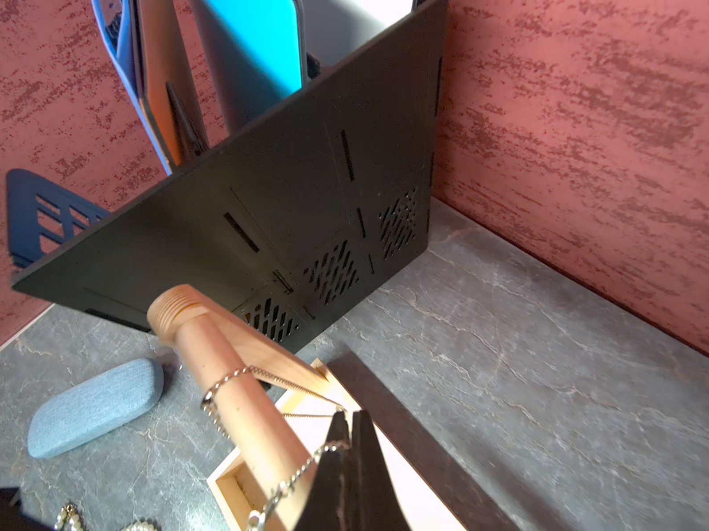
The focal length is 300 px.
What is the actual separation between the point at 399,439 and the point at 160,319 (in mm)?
270

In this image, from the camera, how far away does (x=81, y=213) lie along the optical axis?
7.48 inches

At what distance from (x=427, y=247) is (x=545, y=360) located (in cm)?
17.5

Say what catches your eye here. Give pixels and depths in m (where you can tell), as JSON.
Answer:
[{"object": "blue-grey case", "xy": [96, 406], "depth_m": 0.342}, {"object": "short link chain", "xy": [209, 397]}, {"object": "black mesh file rack", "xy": [252, 221]}]

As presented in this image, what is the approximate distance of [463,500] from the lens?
284 millimetres

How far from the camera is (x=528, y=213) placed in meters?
0.35

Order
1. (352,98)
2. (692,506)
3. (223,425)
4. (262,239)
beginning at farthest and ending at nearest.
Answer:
(692,506), (262,239), (352,98), (223,425)

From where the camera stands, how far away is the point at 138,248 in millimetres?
146

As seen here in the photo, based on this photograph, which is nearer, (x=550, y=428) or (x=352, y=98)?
(x=352, y=98)

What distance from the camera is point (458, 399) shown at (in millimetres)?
321

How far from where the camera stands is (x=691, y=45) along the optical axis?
17.4 centimetres

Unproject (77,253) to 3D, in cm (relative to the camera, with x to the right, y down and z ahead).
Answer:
(-12.2, -0.5, 12.9)

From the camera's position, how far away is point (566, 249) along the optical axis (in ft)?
1.14

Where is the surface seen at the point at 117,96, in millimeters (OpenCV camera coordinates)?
(-358, -238, 439)

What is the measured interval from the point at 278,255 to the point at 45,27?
17.38 inches

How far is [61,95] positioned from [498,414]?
2.168 feet

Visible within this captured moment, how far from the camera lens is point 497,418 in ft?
1.01

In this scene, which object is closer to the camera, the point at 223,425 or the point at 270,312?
the point at 223,425
